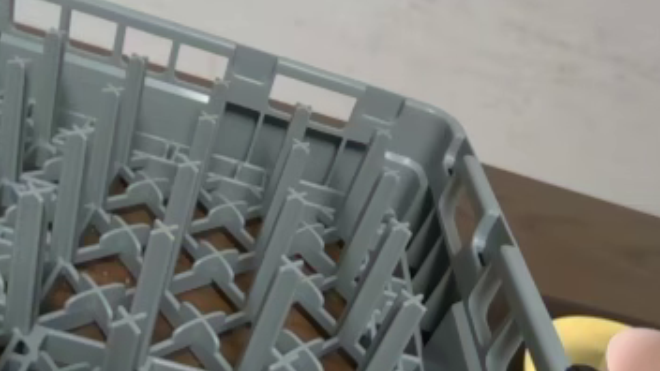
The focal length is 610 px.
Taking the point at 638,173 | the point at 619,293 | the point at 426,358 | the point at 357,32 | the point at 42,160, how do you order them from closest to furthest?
the point at 426,358 → the point at 42,160 → the point at 619,293 → the point at 357,32 → the point at 638,173

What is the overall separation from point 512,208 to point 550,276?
9.4 centimetres

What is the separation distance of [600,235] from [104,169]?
18.12 inches

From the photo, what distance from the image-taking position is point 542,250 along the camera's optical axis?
1.750ft

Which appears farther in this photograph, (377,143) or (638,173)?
(638,173)

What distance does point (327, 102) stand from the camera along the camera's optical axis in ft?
2.063

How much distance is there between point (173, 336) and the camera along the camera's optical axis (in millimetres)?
305

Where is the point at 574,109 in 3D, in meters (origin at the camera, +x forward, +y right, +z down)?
(0.634, 0.242, -0.076)

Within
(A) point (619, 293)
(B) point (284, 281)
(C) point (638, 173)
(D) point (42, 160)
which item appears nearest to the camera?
(B) point (284, 281)

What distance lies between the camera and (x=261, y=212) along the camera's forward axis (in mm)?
438

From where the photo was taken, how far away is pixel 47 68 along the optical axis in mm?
411

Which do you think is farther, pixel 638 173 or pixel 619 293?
pixel 638 173

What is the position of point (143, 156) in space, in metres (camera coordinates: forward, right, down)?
(0.438, -0.138, -0.021)

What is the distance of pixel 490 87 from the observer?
61.8cm

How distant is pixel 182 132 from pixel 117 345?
253 mm

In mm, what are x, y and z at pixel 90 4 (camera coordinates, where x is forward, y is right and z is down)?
(405, -165, -125)

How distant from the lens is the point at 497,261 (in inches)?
12.51

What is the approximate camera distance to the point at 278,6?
1.869ft

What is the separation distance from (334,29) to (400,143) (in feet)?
0.604

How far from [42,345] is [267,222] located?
152 mm

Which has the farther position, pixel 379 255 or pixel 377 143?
pixel 377 143

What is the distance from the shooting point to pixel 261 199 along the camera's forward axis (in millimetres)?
447

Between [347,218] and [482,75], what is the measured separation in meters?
0.252
